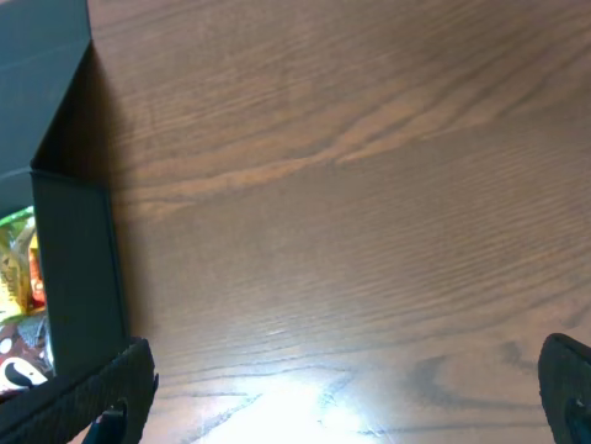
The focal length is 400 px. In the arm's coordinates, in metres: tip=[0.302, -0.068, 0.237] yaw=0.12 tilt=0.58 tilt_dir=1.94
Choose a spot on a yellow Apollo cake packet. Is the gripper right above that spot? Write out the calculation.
Yellow Apollo cake packet: at (1, 301)
Going straight down, the gripper lands at: (389, 301)
Error right in the image ≈ -0.321 m
Error up in the image ≈ -0.003 m
Image right, in the arm's axes = (cos(yaw), sin(yaw)) = (cos(0.12), sin(0.12)) = (0.993, 0.120)
Image up, in the arm's axes = (-sin(yaw), cos(yaw)) = (-0.120, 0.993)
Move = error right · image right + error up · image up = -0.321 · (0.993, 0.120) + (-0.003) · (-0.120, 0.993) = (-0.318, -0.041) m
Target = tip + move = (0.302, -0.068) + (-0.318, -0.041) = (-0.016, -0.109) m
Distance to move = √((-0.318)² + (-0.041)²) = 0.321 m
Lined up (within 0.02 m)? 0.321 ≥ 0.02, so no
